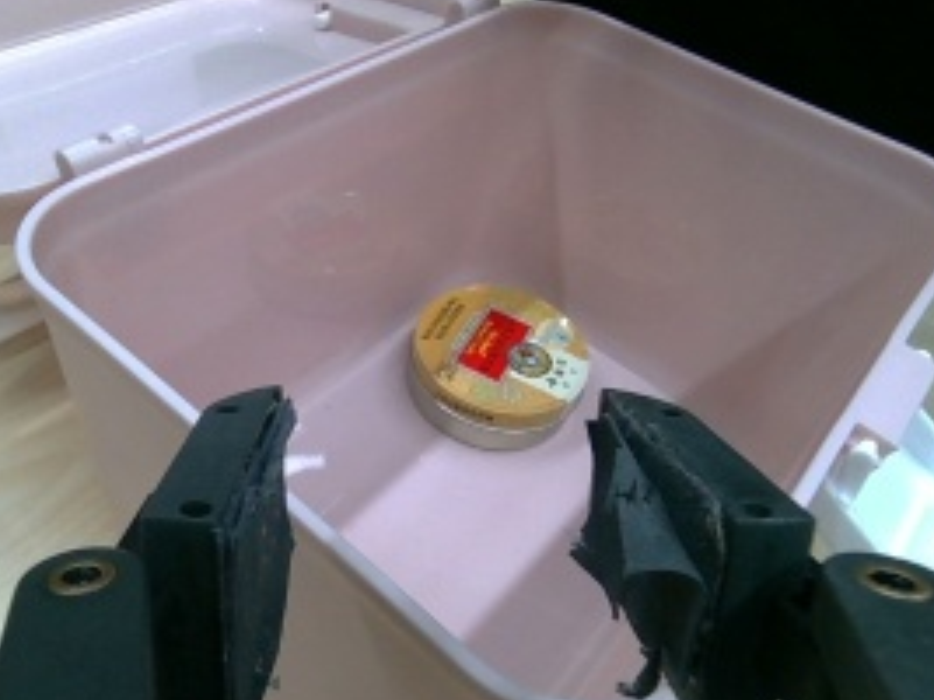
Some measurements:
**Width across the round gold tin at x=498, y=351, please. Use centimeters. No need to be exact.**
Looks like 7 centimeters.

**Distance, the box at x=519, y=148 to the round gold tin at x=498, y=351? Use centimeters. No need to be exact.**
Best guess: 8 centimeters.

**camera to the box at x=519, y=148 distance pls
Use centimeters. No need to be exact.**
Roughly 29 centimeters from the viewpoint.

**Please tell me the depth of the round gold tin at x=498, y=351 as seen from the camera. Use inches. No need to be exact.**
Depth: 12 inches.

